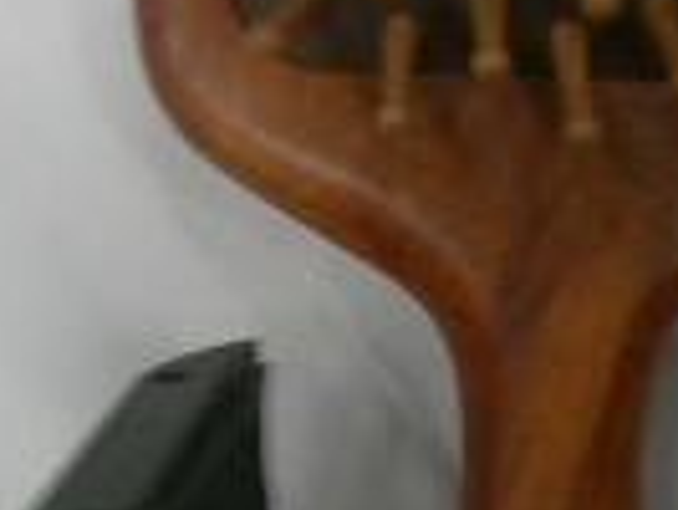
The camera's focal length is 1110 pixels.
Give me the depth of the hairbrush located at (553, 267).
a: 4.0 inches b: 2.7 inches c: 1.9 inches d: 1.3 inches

a

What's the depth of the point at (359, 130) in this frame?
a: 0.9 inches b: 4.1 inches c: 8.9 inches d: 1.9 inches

b

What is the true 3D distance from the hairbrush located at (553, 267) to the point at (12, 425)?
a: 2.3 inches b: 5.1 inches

a

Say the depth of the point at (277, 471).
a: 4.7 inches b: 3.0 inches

a

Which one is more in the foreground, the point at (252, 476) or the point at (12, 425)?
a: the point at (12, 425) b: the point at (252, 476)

b

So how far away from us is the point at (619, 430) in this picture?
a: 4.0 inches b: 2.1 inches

a

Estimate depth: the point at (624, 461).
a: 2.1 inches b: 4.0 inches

b

